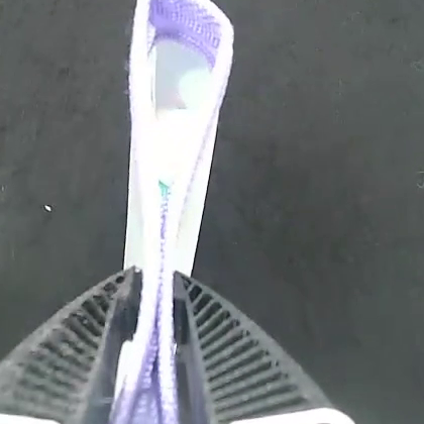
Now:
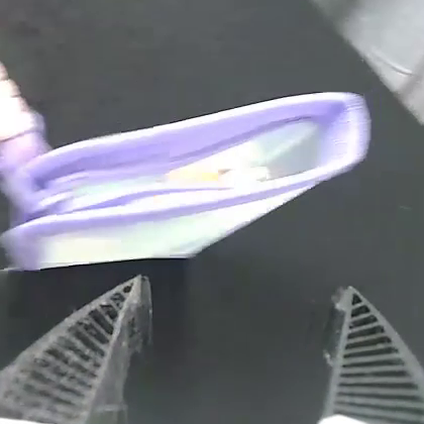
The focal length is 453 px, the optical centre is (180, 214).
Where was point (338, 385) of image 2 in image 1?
on the gripper
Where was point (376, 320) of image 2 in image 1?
on the gripper
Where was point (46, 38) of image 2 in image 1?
out of view
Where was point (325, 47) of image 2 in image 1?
out of view
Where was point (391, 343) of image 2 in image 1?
on the gripper
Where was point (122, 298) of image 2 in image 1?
on the gripper
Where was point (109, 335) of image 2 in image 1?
on the gripper
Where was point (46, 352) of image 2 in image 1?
on the gripper
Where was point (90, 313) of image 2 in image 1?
on the gripper
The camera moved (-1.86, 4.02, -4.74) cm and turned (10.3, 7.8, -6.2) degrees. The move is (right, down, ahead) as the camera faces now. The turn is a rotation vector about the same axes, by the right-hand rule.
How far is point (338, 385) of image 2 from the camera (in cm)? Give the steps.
Match in image 1: it moves with the camera, so can't triangulate
Estimated depth ≈ 9.4 cm
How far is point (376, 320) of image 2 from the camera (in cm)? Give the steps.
Match in image 1: it moves with the camera, so can't triangulate
Estimated depth ≈ 11.5 cm
